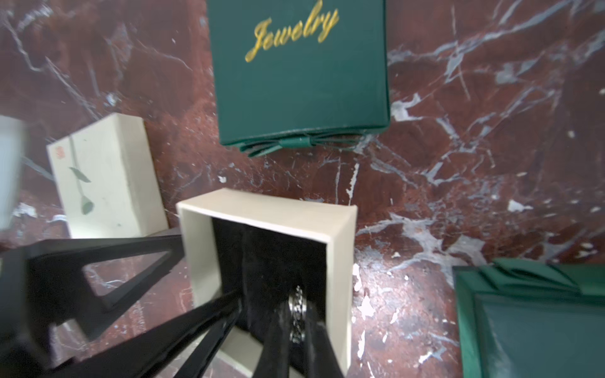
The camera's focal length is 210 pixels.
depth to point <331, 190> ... 134 mm
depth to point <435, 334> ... 125 mm
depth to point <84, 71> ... 188 mm
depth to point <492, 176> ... 108 mm
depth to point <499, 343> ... 84 mm
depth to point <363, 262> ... 133 mm
